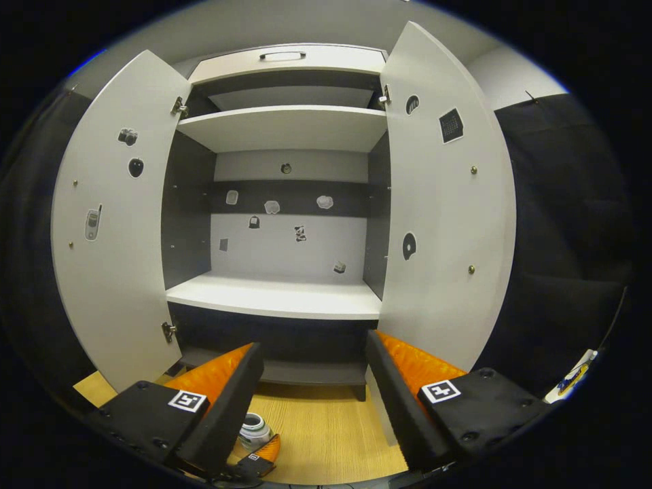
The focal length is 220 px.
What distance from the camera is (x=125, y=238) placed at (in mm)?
255

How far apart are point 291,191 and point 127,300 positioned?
582mm

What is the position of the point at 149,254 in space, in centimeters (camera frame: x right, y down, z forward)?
(-35.1, 2.0, 33.1)

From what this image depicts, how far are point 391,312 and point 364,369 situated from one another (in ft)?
0.879

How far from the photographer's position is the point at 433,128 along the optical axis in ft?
0.658

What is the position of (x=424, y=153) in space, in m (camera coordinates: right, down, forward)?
(0.129, -0.133, 0.237)

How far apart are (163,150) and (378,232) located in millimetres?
554

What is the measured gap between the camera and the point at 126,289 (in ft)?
0.832

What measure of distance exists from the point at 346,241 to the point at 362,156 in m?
0.329

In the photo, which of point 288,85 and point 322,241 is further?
point 322,241

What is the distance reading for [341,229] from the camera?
69.9 cm

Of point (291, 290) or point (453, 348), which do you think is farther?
point (291, 290)

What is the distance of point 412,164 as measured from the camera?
279mm

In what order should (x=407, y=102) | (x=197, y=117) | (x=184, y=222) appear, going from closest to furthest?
(x=407, y=102) < (x=197, y=117) < (x=184, y=222)

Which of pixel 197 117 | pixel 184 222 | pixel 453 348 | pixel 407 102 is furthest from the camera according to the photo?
pixel 184 222

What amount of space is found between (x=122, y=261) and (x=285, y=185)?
0.544 metres

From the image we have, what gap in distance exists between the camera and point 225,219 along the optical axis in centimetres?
68.5

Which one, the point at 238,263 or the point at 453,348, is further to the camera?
the point at 238,263

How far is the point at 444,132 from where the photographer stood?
0.179 m

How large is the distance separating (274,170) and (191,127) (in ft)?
1.103

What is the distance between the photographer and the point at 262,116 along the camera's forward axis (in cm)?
37.2

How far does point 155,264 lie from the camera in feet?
1.149

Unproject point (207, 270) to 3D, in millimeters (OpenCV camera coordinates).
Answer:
(-403, 101, 660)
